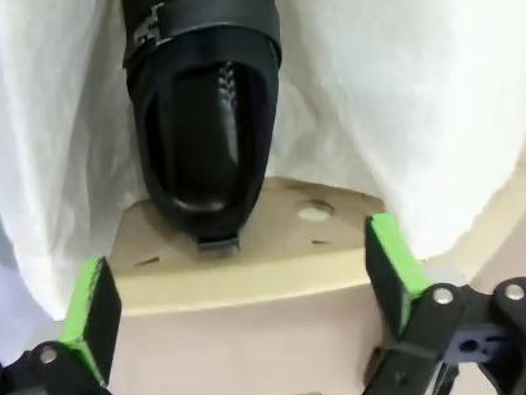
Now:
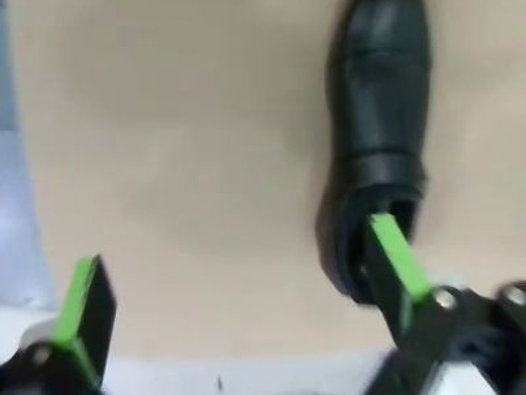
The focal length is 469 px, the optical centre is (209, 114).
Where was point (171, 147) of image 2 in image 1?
[227, 359]
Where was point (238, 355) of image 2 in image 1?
out of view
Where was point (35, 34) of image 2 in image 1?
hidden
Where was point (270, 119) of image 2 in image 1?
[314, 323]
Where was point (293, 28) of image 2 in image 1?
hidden
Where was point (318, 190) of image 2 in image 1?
[354, 361]
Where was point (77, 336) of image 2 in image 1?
on the gripper
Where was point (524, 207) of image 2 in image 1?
out of view
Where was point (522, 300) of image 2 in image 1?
on the gripper
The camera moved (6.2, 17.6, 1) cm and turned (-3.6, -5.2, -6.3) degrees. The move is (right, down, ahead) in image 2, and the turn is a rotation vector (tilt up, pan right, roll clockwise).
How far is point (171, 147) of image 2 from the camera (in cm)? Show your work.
In image 1: (227, 359)
Lens distortion: too large to triangulate
Estimated depth: about 39.9 cm
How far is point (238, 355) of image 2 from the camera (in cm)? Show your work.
In image 1: out of view, so can't triangulate
Estimated depth: about 50.0 cm
